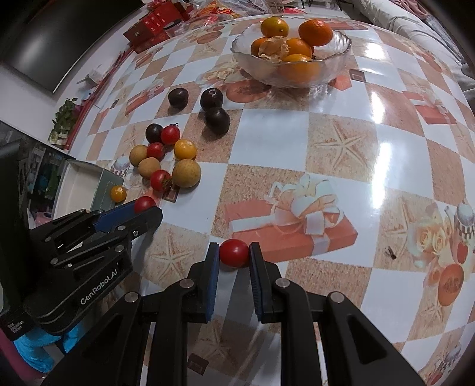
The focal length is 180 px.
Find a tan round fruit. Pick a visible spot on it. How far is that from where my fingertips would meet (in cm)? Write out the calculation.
Where the fingertips would meet: at (234, 253), depth ~ 12.9 cm
Tan round fruit: at (187, 172), depth ~ 15.0 cm
Forward = object depth - fingertip depth = 15.0 - 12.9 = 2.1 cm
Right of the fingertips ~ -4.0 cm
Down from the fingertips ~ -6.2 cm
Straight-line distance = sqrt(forward**2 + right**2 + down**2) = sqrt(2.1**2 + (-4.0)**2 + (-6.2)**2) = 7.7 cm
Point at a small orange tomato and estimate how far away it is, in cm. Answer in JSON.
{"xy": [118, 192], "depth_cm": 18.8}
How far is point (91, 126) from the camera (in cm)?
31.9
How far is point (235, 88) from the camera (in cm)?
18.3
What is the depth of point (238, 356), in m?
0.113
